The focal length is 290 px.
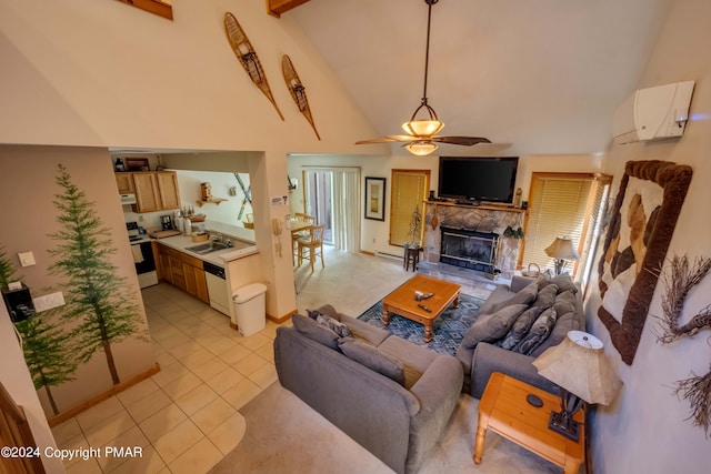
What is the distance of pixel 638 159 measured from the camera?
2.37 m

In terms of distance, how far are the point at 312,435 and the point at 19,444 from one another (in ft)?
5.72

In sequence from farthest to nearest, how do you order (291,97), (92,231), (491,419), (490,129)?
(490,129)
(291,97)
(92,231)
(491,419)

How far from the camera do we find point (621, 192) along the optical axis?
2574 millimetres

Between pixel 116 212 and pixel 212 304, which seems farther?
pixel 212 304

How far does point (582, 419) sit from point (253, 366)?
117 inches

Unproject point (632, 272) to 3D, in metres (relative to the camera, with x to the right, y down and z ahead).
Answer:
(1.66, 0.21, 1.76)

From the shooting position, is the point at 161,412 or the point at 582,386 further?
the point at 161,412

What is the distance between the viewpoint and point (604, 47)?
8.85 feet

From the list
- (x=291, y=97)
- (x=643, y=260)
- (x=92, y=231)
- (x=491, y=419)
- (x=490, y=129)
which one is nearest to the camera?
(x=643, y=260)

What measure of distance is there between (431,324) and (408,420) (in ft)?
5.80

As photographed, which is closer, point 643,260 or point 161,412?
point 643,260

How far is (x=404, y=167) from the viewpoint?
19.6ft

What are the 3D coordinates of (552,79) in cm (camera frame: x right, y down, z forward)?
(211, -169, 315)

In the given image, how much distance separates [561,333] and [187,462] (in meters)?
3.13

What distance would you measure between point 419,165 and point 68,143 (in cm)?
503

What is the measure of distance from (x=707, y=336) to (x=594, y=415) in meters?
1.71

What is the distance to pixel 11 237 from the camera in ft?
7.41

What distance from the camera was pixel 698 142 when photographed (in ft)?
4.44

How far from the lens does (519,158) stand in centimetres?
479

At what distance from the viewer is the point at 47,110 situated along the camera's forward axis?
6.21 feet

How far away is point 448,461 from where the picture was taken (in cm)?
222

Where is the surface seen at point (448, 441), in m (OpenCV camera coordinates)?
(0.75, 1.65, 2.38)
